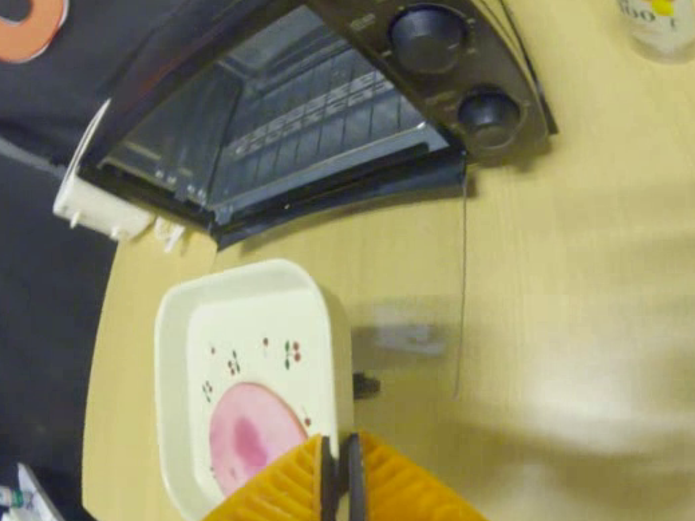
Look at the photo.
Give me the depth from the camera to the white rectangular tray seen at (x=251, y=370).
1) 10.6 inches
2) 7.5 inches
2
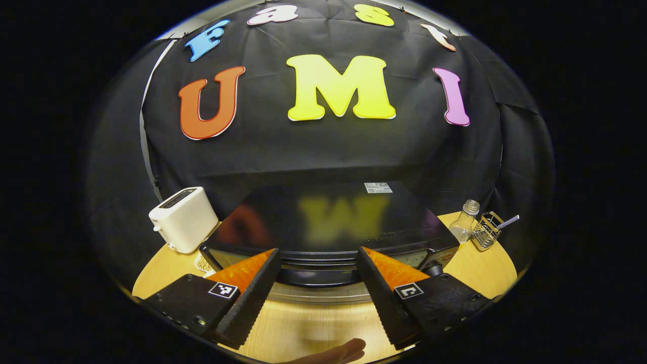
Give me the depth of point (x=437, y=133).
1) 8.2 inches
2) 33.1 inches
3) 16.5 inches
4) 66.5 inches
3
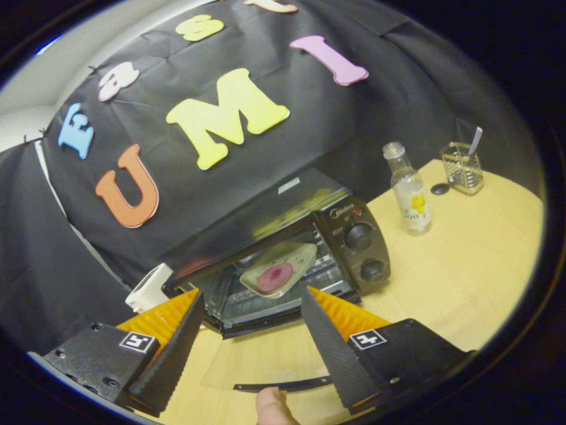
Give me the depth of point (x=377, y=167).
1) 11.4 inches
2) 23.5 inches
2
